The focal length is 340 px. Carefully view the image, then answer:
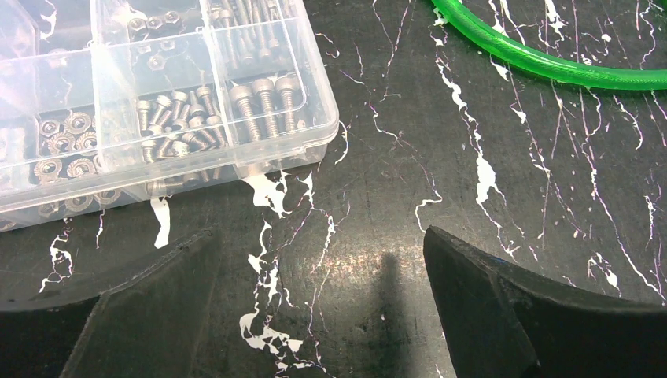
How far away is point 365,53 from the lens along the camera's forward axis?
219mm

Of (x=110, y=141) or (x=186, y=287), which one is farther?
(x=110, y=141)

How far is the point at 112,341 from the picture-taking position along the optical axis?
0.07 m

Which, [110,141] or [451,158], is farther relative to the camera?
[451,158]

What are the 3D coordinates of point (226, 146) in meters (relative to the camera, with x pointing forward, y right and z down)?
(0.159, -0.047, -0.021)

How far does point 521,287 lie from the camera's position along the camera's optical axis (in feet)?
0.26

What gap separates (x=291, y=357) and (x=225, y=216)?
0.08m

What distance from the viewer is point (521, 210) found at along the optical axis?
0.625 feet

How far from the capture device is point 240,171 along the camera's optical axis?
0.579ft

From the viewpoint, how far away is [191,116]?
0.16 m

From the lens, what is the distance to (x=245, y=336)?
159 mm

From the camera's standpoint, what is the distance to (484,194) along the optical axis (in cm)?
19.2

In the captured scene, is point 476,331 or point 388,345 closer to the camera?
point 476,331

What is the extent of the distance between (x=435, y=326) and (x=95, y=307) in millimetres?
147

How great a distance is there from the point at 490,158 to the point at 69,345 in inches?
8.08

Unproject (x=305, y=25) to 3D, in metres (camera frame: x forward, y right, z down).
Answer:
(0.173, -0.011, -0.085)

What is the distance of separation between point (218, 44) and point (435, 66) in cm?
13.4

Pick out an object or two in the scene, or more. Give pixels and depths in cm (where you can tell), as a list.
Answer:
- box [157, 102]: 15.7 cm
- green cable [550, 63]
